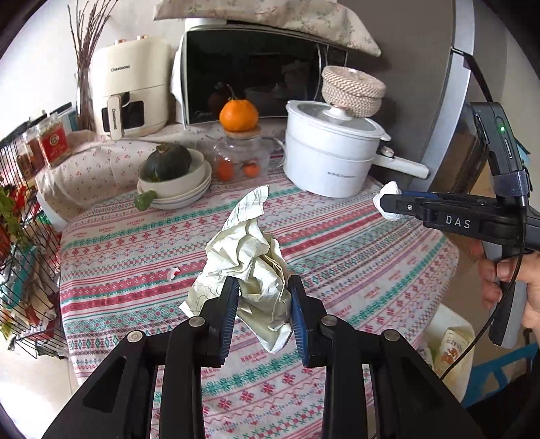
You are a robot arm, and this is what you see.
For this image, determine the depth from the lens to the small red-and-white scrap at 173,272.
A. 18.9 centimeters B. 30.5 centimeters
B
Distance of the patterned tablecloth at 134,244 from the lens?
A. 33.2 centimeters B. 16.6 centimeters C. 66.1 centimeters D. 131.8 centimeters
A
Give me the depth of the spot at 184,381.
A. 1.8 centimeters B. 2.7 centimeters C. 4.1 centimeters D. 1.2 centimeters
C
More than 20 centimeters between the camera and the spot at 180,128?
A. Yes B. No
A
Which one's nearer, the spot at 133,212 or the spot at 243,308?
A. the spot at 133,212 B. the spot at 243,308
B
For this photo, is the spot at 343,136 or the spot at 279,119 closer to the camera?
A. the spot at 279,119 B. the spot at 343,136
B
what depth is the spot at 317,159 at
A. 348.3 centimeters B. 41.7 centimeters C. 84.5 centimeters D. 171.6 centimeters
B
